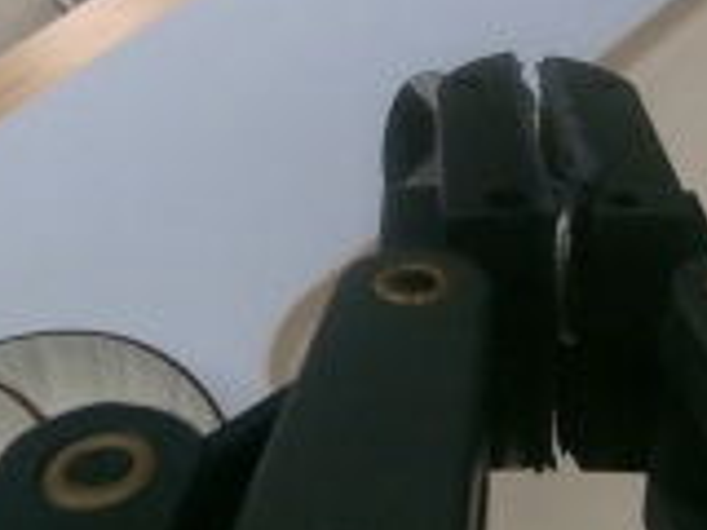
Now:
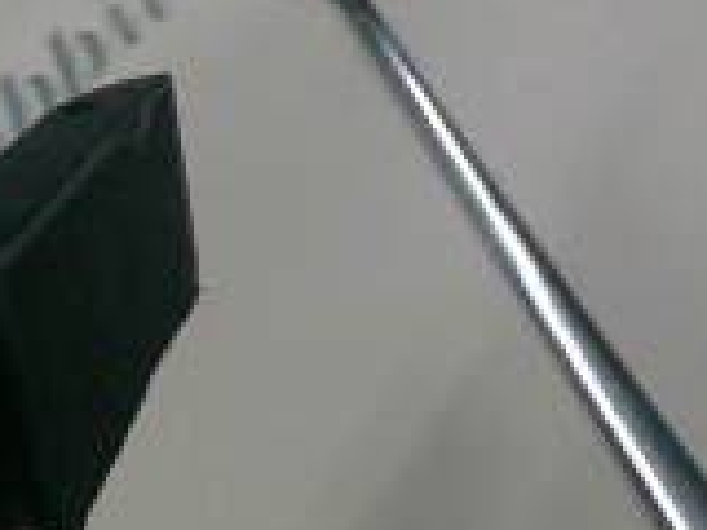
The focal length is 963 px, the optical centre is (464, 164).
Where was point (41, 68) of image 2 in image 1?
hidden
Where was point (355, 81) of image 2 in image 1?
out of view
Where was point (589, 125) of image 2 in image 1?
out of view
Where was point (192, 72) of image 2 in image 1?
hidden
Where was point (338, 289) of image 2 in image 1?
out of view
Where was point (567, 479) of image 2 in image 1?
out of view
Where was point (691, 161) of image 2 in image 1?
out of view
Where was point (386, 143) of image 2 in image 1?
out of view
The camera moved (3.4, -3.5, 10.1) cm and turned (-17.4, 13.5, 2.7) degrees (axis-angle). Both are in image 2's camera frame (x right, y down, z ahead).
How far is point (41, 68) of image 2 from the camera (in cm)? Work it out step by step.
In image 1: hidden, so can't triangulate
Depth by eye ~ 19.9 cm
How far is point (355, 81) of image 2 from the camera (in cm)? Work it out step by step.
In image 1: out of view, so can't triangulate
Depth by eye ~ 19.1 cm
